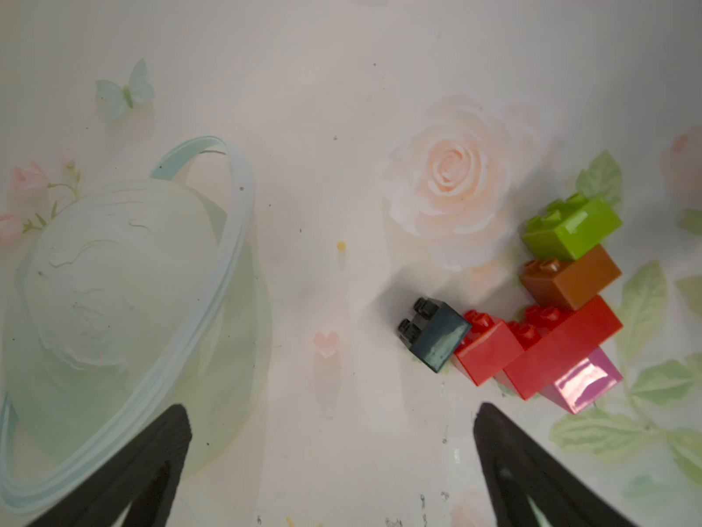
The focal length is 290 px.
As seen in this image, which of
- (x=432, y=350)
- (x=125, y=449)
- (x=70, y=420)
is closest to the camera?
(x=125, y=449)

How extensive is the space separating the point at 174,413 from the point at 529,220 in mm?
216

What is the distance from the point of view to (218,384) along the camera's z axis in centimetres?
19.8

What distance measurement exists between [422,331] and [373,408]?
65mm

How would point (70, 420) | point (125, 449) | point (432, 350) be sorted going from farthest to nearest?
1. point (70, 420)
2. point (432, 350)
3. point (125, 449)

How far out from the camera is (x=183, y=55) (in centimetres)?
20.7

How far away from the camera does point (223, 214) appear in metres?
0.203

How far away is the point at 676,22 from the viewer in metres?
0.206

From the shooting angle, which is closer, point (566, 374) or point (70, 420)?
point (566, 374)

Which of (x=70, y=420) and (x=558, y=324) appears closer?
(x=558, y=324)

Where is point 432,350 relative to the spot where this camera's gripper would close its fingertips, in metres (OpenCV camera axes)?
(0.050, -0.002, 0.073)

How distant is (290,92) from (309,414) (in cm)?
20.9

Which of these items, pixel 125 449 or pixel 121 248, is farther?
pixel 121 248

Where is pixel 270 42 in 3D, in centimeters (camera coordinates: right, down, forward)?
(-5.9, -15.0, 20.7)

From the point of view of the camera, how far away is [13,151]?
20.5 cm

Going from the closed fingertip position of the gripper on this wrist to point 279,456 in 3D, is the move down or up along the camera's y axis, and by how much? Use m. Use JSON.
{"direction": "down", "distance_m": 0.071}

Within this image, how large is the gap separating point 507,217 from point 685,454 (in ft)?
0.559

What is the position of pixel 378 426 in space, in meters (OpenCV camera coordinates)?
(0.017, 0.099, 0.197)

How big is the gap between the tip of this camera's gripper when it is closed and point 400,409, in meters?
0.115

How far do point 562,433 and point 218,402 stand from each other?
0.731ft

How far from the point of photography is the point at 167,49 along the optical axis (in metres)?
0.207

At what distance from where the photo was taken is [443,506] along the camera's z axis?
195mm

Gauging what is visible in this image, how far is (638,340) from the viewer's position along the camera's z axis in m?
0.199

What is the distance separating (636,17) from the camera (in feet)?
0.678

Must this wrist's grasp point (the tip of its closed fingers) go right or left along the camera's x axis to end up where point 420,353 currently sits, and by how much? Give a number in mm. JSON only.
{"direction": "right", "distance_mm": 44}

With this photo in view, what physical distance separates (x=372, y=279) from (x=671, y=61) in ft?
0.787

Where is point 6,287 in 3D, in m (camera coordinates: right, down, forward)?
(-0.252, 0.017, 0.202)
